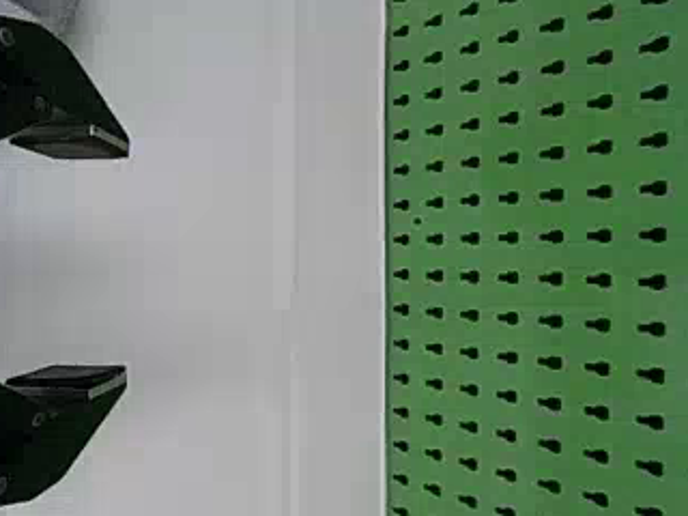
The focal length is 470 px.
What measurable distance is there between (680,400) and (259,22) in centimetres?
58.6

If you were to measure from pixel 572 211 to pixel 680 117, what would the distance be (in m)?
0.135

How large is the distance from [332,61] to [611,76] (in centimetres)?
32.0

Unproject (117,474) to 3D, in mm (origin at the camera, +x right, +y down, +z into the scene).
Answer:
(-175, 167, 347)

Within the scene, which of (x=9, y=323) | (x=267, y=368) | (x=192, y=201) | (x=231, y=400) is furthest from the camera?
(x=267, y=368)

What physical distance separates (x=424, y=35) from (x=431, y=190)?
0.706 ft

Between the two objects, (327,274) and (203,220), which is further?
(327,274)

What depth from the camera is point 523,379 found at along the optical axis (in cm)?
57.4

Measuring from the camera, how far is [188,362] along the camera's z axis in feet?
1.318

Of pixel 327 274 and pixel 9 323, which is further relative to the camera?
pixel 327 274

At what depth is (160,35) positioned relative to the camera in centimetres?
38.5

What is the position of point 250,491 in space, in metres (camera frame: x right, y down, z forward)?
(-0.095, 0.237, 0.464)

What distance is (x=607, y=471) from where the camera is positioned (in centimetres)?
52.2

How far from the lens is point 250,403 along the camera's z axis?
1.520ft

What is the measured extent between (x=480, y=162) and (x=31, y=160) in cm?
49.1

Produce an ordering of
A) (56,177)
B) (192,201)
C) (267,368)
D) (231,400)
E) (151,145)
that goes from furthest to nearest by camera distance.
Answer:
(267,368) > (231,400) > (192,201) > (151,145) > (56,177)

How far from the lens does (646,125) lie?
0.501m

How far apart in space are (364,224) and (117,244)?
355mm

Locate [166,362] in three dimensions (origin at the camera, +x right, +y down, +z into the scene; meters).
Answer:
(-0.150, 0.088, 0.384)

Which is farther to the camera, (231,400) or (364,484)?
(364,484)

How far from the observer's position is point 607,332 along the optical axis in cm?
52.4

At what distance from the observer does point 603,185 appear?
52.5 cm

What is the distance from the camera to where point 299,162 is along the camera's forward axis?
0.528m
